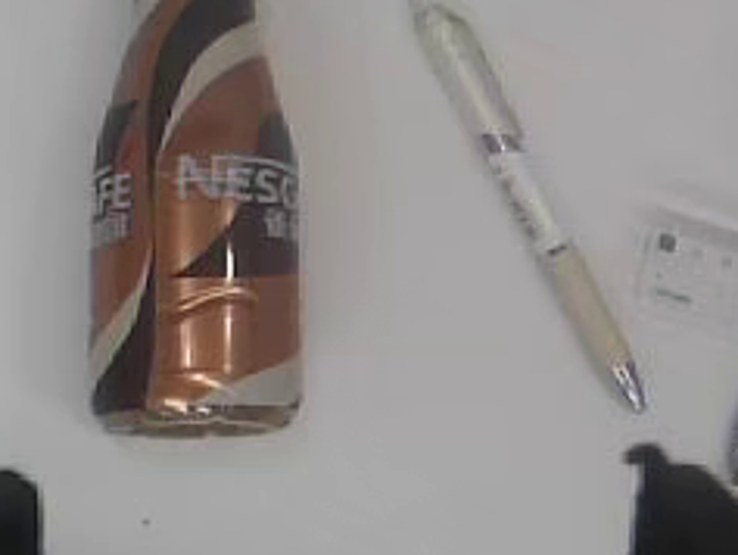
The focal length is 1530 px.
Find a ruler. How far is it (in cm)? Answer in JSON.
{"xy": [720, 279], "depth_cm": 47.2}
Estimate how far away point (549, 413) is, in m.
0.46
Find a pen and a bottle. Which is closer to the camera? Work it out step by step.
Pen: at (449, 38), depth: about 47.0 cm
Bottle: at (194, 350), depth: about 38.9 cm
Comparison: 38.9 < 47.0
Closer to the camera: bottle
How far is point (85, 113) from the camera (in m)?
0.46
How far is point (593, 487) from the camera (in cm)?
45.9
